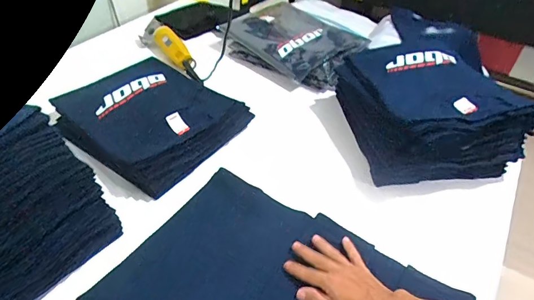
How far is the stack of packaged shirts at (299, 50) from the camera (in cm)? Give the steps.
Endpoints: (233, 19), (338, 67)
Real size ≈ 34.1 cm
Apparent size = sqrt((338 - 233)^2 + (67 - 19)^2) = 115 px
Focal length ≈ 380 px
Depth = focal length * real size / apparent size = 380 * 34.1 / 115 = 112.7 cm
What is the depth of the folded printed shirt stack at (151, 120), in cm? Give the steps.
Endpoints: (49, 99), (253, 117)
Real size ≈ 46.6 cm
Apparent size = sqrt((253 - 49)^2 + (117 - 99)^2) = 205 px
Depth = focal length * real size / apparent size = 380 * 46.6 / 205 = 86.4 cm
